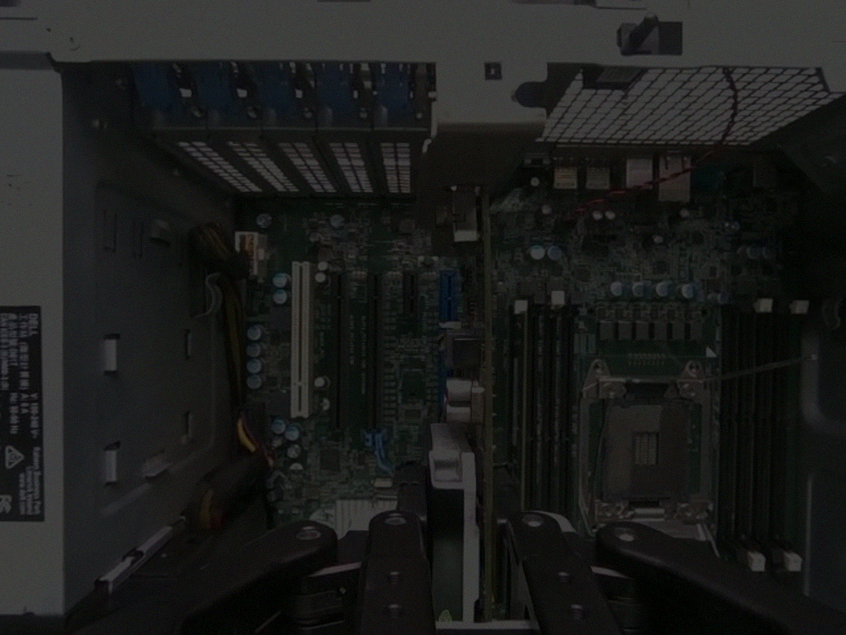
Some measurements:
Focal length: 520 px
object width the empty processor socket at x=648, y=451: 1.9in
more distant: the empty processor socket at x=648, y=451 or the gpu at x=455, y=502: the empty processor socket
